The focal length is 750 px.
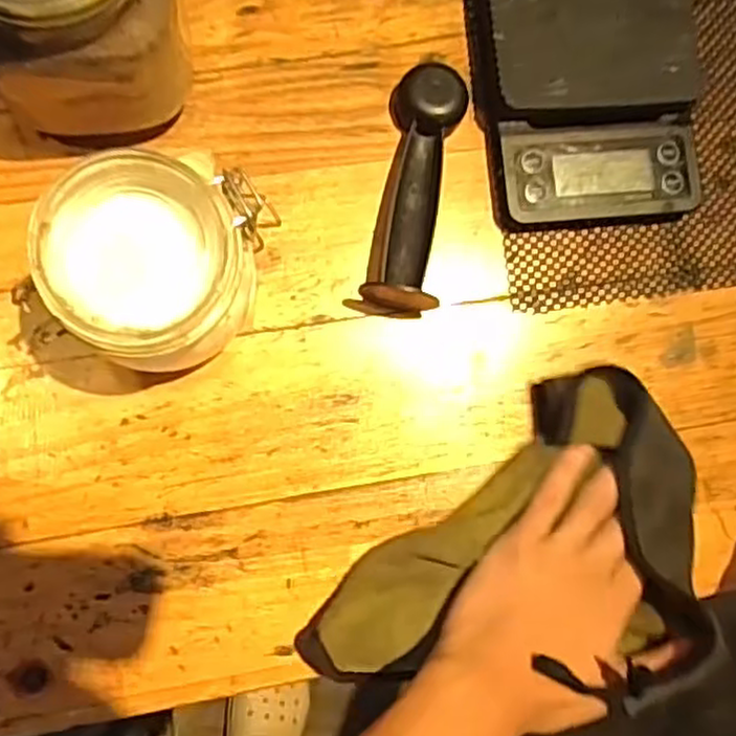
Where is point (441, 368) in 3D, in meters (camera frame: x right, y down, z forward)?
(0.045, 0.000, 0.461)

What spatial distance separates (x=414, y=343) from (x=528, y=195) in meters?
0.12

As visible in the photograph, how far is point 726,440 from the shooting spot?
48.1 cm

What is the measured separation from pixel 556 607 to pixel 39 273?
1.040ft

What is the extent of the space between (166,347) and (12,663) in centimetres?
21.4

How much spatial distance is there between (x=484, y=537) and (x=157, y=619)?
196 mm

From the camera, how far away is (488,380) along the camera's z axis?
0.46m

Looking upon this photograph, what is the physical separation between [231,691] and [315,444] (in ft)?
0.49

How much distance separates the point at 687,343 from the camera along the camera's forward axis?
484 mm

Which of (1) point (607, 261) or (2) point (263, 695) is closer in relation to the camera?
(1) point (607, 261)

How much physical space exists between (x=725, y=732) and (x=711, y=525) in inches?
38.89

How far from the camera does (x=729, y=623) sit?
129.8 centimetres

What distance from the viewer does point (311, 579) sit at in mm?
442

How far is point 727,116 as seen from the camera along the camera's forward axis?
0.50 m

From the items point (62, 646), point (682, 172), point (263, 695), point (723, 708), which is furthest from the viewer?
point (723, 708)

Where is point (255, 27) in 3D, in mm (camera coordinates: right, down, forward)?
(-69, -210, 464)

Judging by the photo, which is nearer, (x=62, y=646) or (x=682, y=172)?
(x=62, y=646)

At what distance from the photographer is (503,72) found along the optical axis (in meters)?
0.44

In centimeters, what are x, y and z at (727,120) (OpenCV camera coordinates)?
(23.7, -16.3, 49.5)

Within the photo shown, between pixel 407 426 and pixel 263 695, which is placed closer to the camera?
pixel 407 426

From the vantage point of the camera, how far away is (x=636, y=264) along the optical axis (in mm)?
482

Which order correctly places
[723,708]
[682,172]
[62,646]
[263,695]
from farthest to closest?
[723,708], [263,695], [682,172], [62,646]

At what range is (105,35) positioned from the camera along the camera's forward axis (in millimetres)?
347
